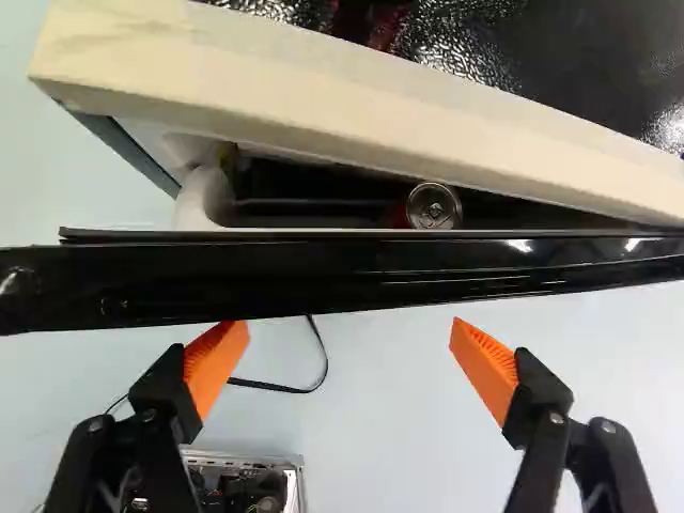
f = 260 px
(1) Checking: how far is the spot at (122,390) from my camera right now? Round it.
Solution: 70 cm
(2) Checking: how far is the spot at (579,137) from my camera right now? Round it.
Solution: 17 cm
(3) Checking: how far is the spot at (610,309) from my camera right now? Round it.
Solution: 126 cm
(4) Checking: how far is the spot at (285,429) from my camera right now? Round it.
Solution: 86 cm
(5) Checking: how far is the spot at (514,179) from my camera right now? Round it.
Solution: 16 cm
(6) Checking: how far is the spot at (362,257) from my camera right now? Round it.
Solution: 16 cm
